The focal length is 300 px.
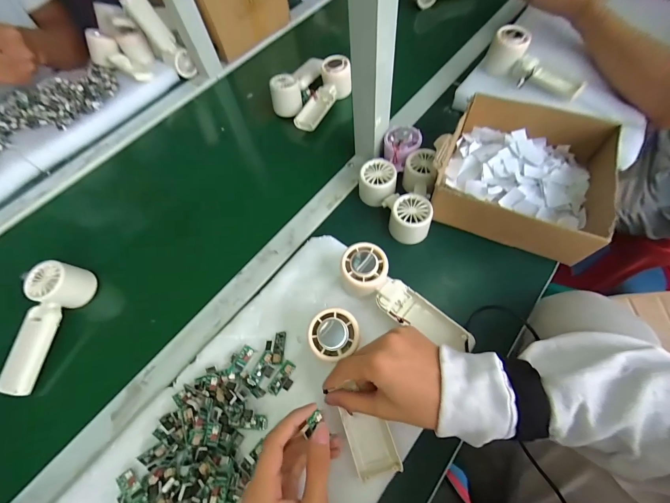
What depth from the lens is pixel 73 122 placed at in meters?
0.573

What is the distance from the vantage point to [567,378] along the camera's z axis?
0.780ft

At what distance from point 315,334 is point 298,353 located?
0.204 feet

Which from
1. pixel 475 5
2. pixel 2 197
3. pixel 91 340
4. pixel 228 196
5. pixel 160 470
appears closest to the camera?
pixel 160 470

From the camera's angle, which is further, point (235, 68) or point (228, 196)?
point (228, 196)

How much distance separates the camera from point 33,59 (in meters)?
0.507

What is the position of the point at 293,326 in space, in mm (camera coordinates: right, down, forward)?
(-52, 95, 378)

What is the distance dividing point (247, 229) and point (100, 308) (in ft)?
1.664

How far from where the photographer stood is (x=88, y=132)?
22.87 inches

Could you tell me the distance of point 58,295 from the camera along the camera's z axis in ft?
1.301

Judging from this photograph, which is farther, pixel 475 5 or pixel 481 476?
pixel 475 5

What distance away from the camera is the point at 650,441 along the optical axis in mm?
222

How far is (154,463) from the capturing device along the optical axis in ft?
1.001

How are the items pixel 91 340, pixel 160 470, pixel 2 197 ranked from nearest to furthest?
pixel 160 470, pixel 91 340, pixel 2 197

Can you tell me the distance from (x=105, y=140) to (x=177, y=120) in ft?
0.599

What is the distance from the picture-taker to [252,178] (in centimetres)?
88.2

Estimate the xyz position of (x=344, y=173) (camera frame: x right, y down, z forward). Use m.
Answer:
(0.015, -0.128, 0.495)

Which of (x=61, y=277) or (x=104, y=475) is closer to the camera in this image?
(x=104, y=475)

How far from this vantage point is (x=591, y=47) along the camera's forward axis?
0.534m

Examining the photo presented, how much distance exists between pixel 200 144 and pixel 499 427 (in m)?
0.840

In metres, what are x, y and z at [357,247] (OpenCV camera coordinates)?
(0.027, -0.004, 0.363)

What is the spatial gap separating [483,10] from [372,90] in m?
0.508

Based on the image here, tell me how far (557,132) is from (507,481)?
0.495m
